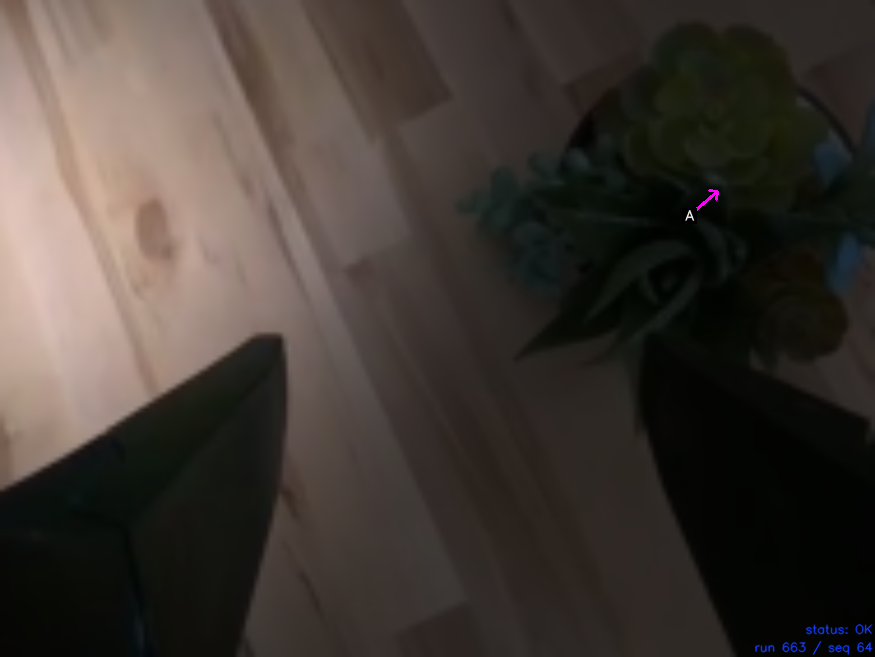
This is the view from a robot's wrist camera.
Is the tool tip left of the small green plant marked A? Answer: Yes.
